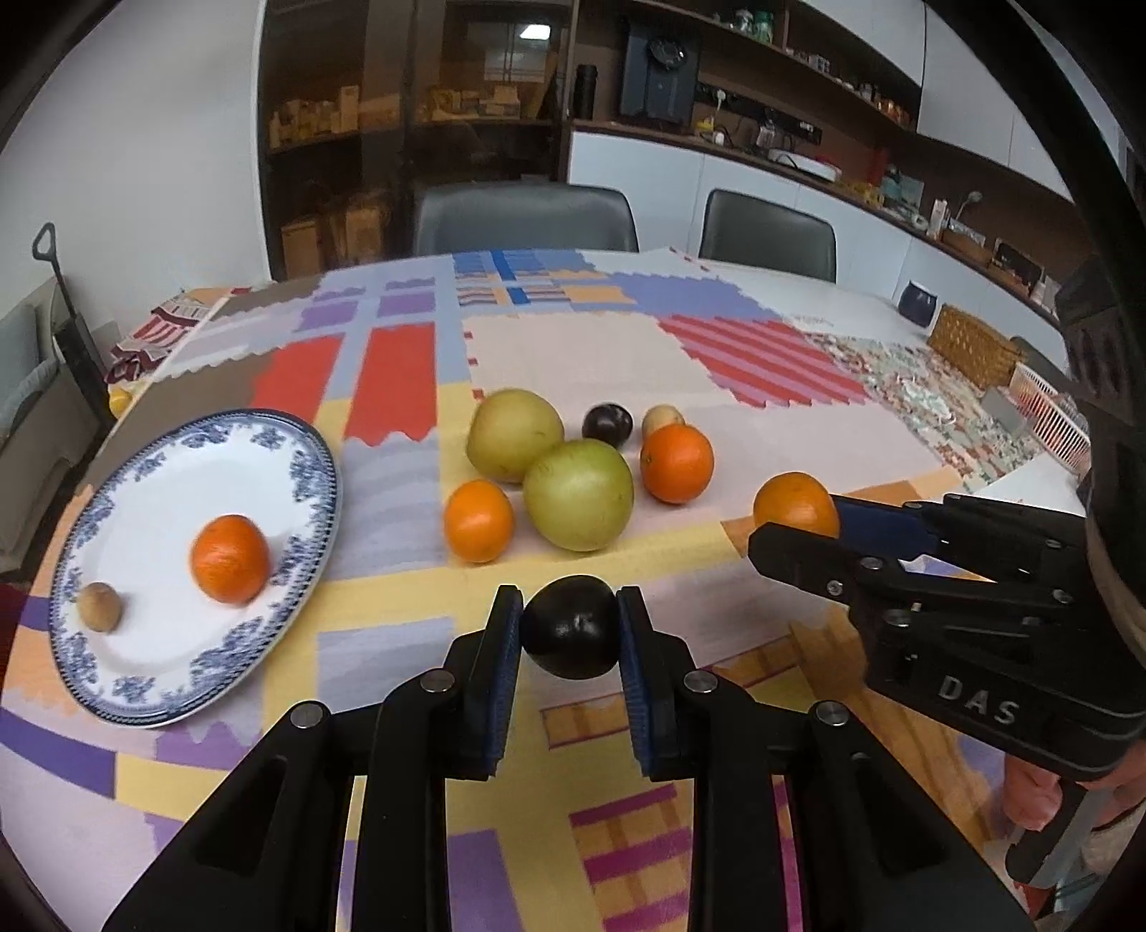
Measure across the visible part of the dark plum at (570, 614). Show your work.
Physical span ≈ 2.8 cm
Edges: (570, 576), (570, 680)
Span in pixels = 680 - 576 = 104 px
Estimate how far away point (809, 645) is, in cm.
17.1
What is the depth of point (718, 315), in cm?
45.4
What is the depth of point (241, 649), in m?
0.131
